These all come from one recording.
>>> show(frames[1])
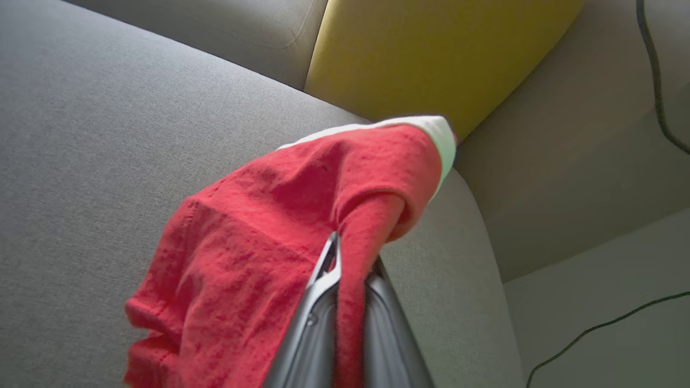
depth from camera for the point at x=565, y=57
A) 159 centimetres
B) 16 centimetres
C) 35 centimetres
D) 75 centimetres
C) 35 centimetres
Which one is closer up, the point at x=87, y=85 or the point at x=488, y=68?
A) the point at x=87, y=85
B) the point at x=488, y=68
A) the point at x=87, y=85
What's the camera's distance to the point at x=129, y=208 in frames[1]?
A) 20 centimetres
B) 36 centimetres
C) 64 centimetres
A) 20 centimetres
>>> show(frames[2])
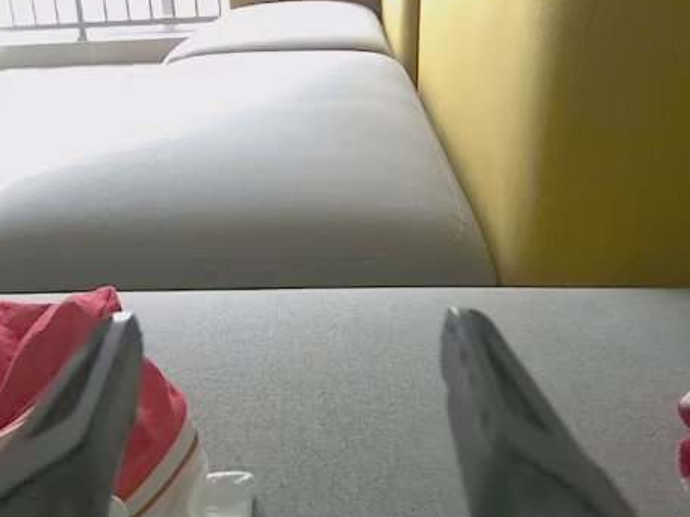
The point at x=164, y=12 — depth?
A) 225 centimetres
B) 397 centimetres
B) 397 centimetres
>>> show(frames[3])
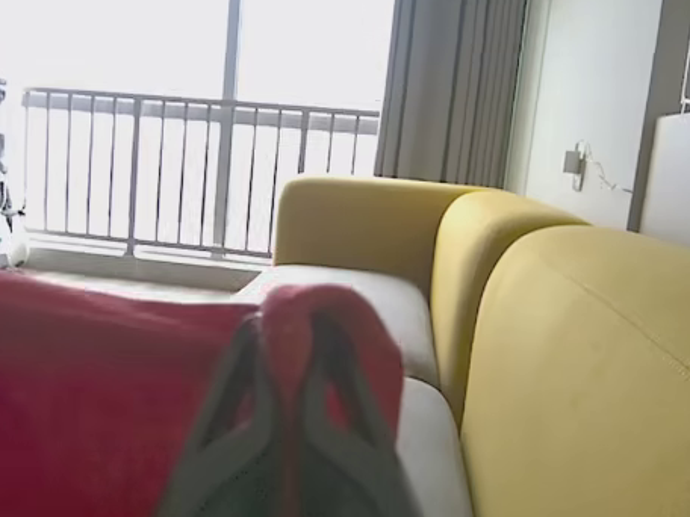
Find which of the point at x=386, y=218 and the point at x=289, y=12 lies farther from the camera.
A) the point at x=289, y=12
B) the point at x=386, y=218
A) the point at x=289, y=12
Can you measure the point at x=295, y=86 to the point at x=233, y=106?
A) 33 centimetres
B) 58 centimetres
A) 33 centimetres
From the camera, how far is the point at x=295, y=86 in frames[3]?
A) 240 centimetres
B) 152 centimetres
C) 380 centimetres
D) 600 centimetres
C) 380 centimetres
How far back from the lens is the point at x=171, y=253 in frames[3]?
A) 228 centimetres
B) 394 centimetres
B) 394 centimetres
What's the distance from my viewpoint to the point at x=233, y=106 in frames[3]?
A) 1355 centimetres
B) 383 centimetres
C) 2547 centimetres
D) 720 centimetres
B) 383 centimetres
